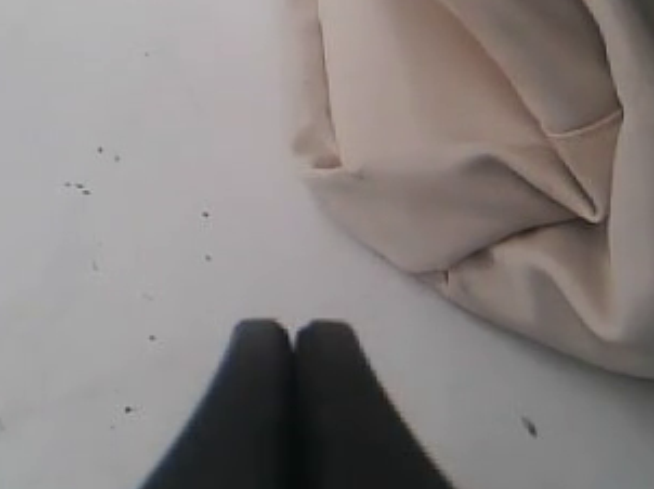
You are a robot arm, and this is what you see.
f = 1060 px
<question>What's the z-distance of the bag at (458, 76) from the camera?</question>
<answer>The photo places the bag at (458, 76) at a depth of 278 millimetres.</answer>
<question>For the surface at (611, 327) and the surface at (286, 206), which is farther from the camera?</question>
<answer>Depth comparison of the surface at (611, 327) and the surface at (286, 206): the farther is the surface at (286, 206).</answer>
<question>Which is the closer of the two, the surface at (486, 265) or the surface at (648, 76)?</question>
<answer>Out of the surface at (486, 265) and the surface at (648, 76), closest to the camera is the surface at (648, 76).</answer>
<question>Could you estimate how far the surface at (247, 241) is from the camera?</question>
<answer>From where the picture was taken, the surface at (247, 241) is about 306 millimetres away.</answer>
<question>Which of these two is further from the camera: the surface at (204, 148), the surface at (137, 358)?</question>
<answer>Of the surface at (204, 148) and the surface at (137, 358), the more remote from the camera is the surface at (204, 148).</answer>
